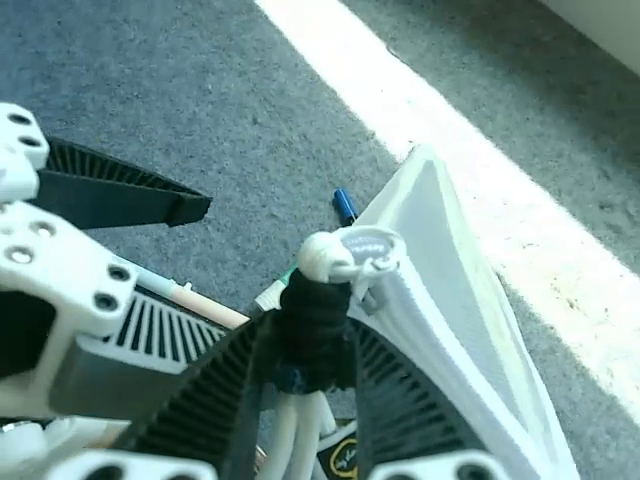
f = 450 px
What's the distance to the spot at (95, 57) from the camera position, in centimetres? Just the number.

40

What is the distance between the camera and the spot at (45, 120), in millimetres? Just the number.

371

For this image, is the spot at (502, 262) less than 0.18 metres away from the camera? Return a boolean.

False

